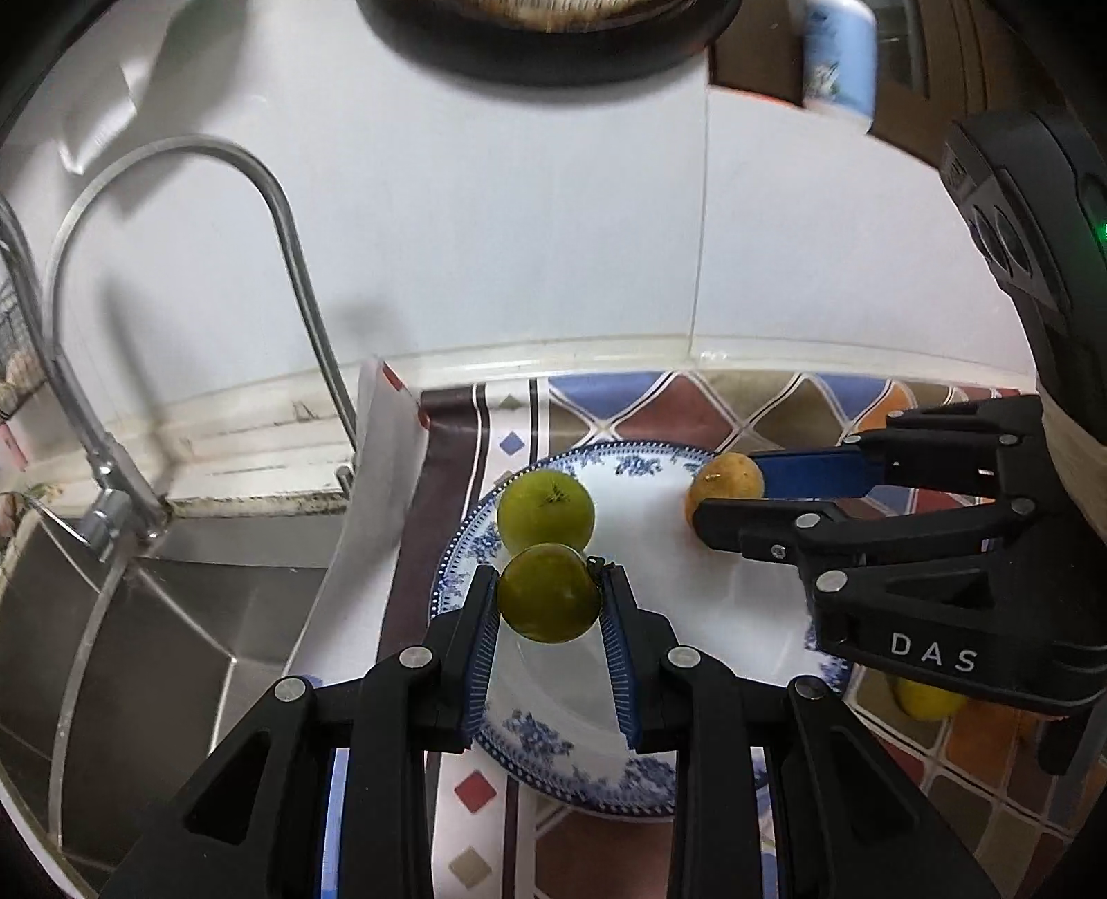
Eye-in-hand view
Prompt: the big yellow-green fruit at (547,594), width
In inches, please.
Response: approx. 1 in

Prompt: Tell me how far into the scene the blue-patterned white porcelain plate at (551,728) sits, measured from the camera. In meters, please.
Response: approx. 0.15 m

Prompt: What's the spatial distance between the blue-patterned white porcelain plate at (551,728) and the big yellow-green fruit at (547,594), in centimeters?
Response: approx. 9 cm

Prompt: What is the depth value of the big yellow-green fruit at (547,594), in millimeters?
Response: approx. 100 mm

